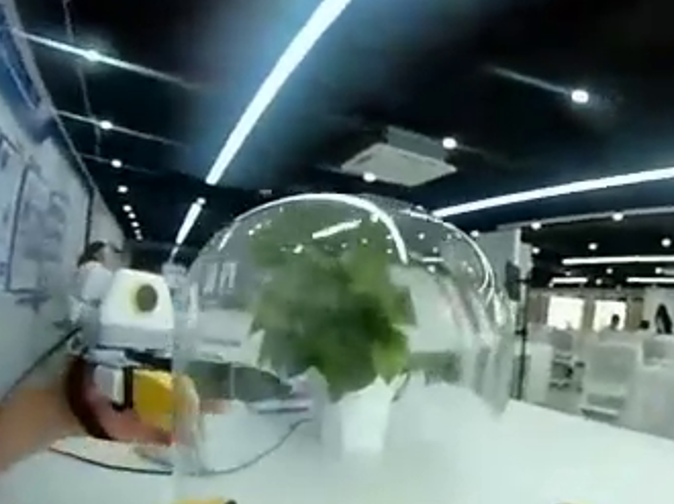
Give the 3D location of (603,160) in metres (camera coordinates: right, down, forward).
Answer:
(2.402, -0.919, 3.374)

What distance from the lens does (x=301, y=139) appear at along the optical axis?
4.404 meters

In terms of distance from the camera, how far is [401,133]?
155.99 inches

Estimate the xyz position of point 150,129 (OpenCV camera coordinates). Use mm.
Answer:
(-2099, -1393, 4381)

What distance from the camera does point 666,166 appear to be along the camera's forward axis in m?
3.028

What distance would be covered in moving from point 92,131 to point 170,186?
157.7 cm

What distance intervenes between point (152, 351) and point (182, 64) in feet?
11.715

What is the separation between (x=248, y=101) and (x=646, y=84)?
3249 mm

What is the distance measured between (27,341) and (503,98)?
467.6 centimetres

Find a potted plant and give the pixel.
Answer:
(338, 329)

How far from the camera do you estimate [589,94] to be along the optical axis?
2705 mm

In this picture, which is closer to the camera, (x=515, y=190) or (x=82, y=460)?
(x=82, y=460)

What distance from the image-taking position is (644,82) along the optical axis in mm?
2331

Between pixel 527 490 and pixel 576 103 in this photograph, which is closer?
pixel 527 490

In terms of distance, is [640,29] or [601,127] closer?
[640,29]

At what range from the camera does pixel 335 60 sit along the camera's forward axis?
122.47 inches

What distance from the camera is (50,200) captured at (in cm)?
382.8

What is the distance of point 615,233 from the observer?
4.365 meters
